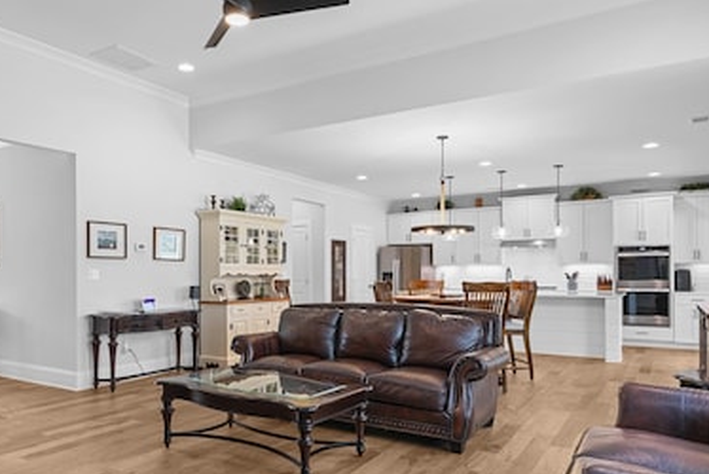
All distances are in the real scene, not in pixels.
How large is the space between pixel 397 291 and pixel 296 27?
6.95 meters

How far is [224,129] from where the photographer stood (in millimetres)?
6429

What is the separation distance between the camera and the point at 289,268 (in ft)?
29.0

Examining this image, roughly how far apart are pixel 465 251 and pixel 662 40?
22.0 feet

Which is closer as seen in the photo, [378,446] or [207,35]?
[378,446]

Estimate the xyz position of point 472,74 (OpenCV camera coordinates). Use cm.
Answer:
(99, -137, 518)

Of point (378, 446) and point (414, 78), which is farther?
point (414, 78)

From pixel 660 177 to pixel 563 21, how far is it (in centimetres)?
589

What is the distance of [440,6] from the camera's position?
183 inches

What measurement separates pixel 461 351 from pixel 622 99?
2.85m

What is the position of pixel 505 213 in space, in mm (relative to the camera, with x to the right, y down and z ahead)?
(2622, -381, 10596)

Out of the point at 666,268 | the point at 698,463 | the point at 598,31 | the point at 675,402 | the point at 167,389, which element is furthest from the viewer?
the point at 666,268

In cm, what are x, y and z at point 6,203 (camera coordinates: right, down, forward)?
(-393, -37, 607)

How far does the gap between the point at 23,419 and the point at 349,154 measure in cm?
475

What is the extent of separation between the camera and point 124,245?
5.82 m

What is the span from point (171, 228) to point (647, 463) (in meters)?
5.43

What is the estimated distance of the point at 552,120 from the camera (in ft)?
19.8

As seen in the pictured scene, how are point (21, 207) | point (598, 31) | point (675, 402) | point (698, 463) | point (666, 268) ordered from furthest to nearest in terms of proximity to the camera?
1. point (666, 268)
2. point (21, 207)
3. point (598, 31)
4. point (675, 402)
5. point (698, 463)

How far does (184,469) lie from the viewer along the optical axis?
123 inches

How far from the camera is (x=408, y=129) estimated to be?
6204 millimetres

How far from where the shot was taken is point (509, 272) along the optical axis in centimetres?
1062

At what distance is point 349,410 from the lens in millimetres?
3404
